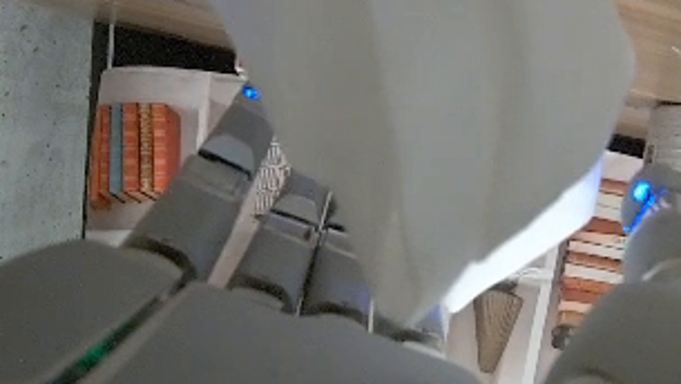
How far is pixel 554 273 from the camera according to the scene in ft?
2.314

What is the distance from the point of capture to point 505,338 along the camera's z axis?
710mm

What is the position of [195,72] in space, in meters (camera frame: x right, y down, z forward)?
(-0.173, -0.138, 0.666)

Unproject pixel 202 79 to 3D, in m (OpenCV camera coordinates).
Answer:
(-0.167, -0.132, 0.672)

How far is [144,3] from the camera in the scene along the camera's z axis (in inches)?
20.11

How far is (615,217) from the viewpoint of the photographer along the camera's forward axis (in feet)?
2.264

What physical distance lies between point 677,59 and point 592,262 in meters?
0.485

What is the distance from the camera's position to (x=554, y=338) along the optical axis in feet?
2.340

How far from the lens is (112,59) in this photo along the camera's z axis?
0.722 meters

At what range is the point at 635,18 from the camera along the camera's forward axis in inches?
9.34

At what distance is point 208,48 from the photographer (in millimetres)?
711

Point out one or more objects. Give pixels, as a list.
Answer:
- napkin (394, 30)

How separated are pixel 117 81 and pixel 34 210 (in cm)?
29.6
